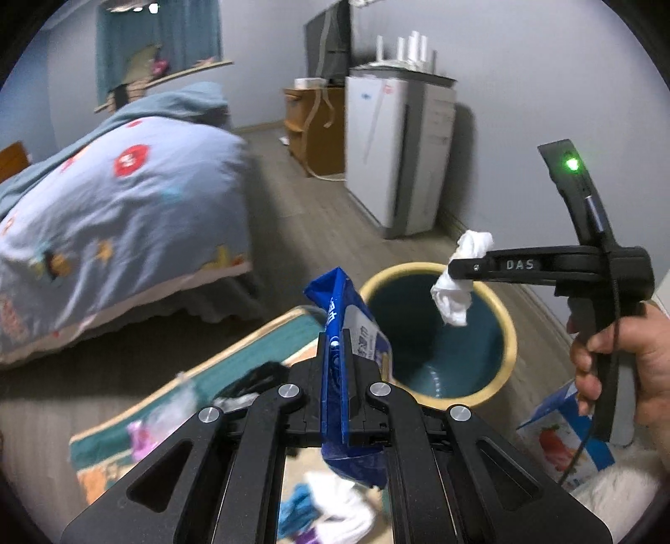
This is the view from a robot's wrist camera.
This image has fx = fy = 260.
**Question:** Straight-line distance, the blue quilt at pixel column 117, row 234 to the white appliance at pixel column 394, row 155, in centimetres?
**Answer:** Roughly 74.3 centimetres in a straight line.

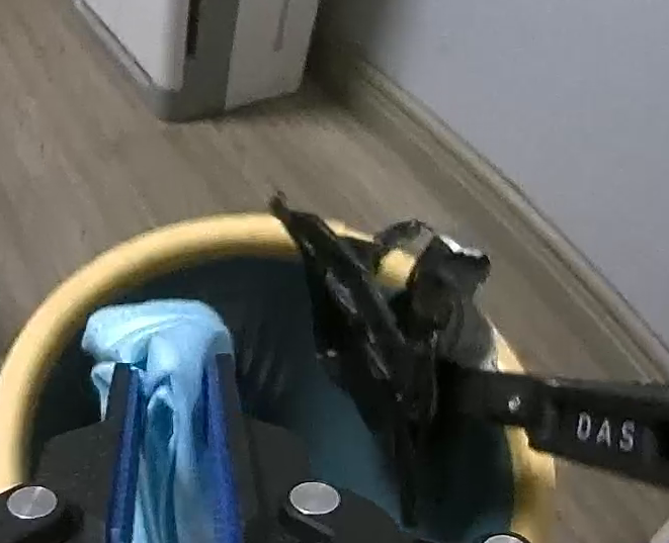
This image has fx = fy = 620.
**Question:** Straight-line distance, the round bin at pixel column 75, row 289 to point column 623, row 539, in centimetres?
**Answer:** Roughly 59.7 centimetres in a straight line.

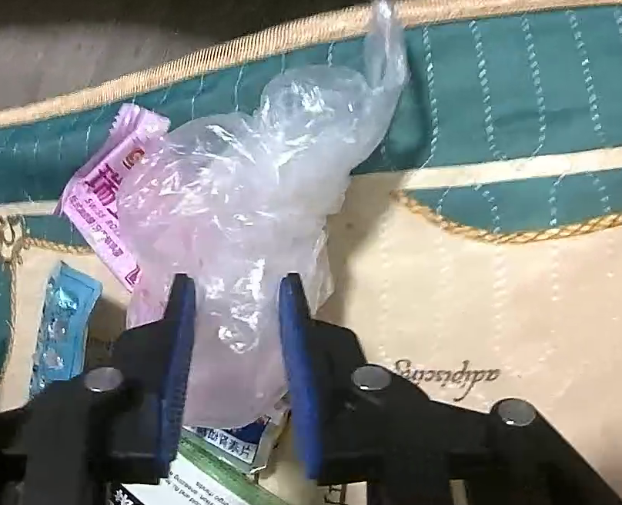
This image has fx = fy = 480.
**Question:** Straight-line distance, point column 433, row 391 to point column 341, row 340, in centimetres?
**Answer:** Roughly 6.7 centimetres in a straight line.

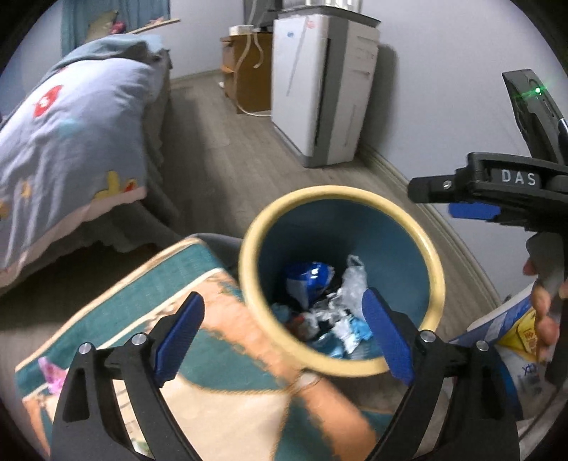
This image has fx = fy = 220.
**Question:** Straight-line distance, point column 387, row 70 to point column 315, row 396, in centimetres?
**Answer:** Roughly 89.4 centimetres in a straight line.

